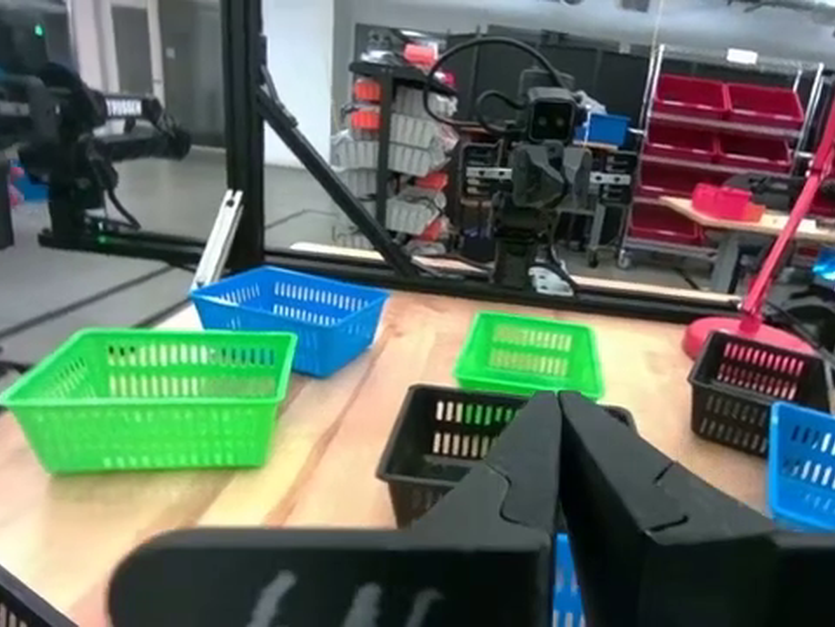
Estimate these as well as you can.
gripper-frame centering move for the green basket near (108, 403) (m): left by 0.235, then down by 0.103
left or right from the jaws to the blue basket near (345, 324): left
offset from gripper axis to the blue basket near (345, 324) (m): left by 0.144, then down by 0.121
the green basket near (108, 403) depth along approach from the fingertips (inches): 7.2
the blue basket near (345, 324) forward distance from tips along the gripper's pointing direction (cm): 35.2
